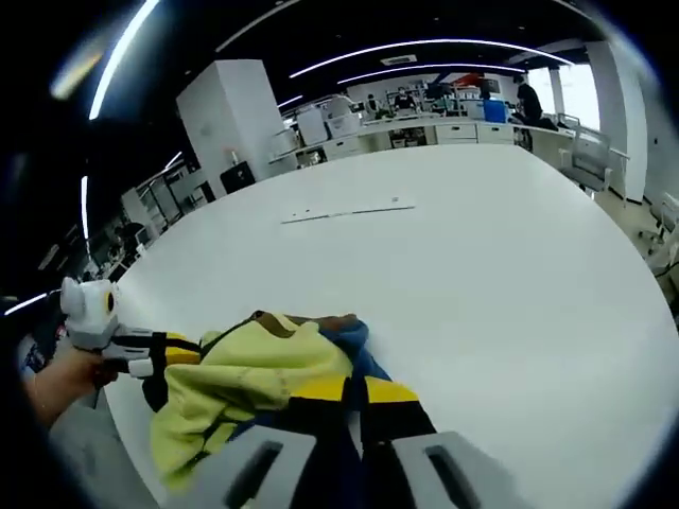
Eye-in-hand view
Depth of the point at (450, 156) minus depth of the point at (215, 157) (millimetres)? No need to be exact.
Approx. -1751 mm.

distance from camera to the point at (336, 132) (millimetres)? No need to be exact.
Approx. 1996 mm.

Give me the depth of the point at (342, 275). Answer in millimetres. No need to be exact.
Approx. 290 mm.

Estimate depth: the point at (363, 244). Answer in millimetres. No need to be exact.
Approx. 331 mm.

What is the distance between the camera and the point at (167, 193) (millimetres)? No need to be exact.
Approx. 3842 mm.

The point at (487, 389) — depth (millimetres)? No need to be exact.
Approx. 133 mm.

